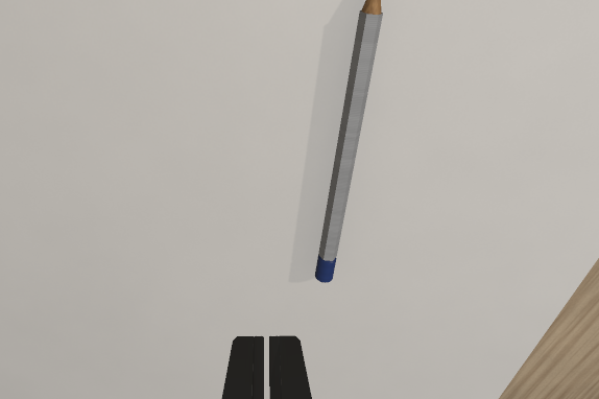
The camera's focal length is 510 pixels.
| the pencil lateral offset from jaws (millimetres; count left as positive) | -30 |
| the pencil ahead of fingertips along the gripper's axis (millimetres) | 87 |
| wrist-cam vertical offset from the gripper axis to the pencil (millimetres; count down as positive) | -7 |
